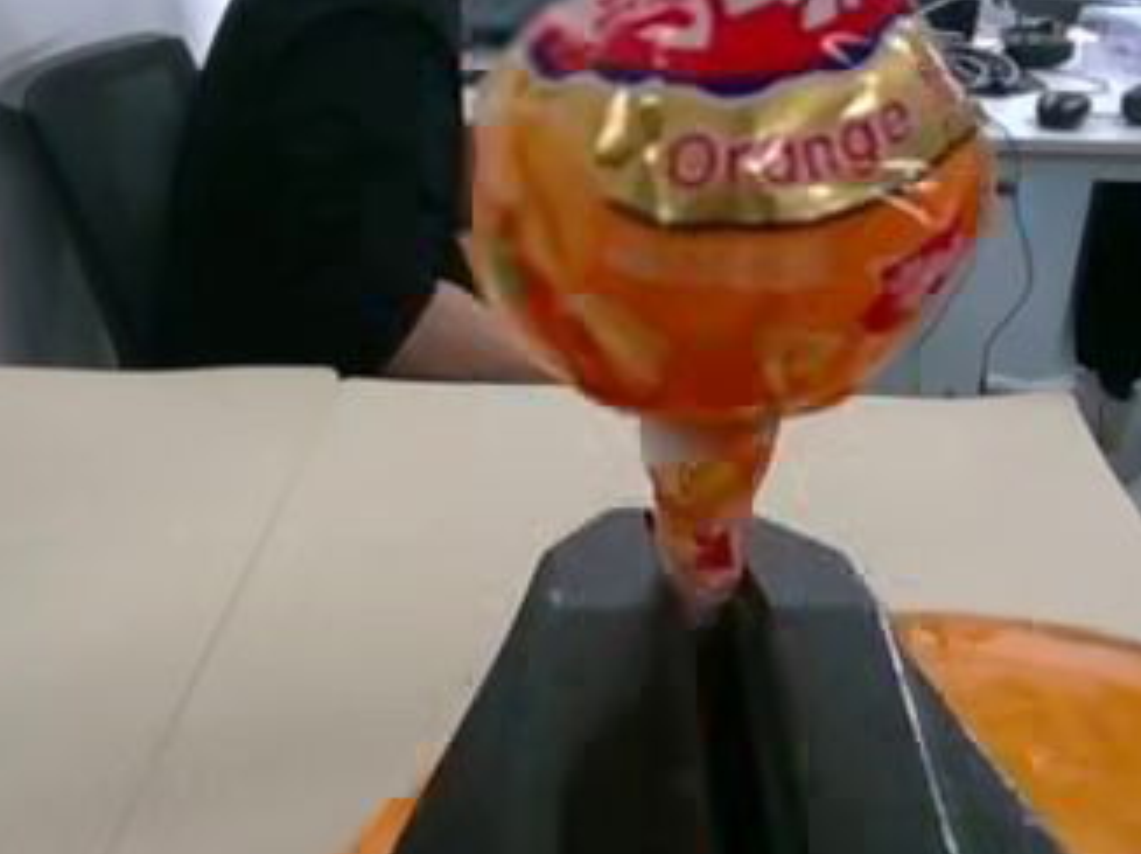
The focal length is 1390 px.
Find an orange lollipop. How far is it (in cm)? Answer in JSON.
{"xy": [736, 155], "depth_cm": 7.3}
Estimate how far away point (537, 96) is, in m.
0.082
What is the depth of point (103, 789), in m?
0.447
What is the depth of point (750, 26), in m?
0.079
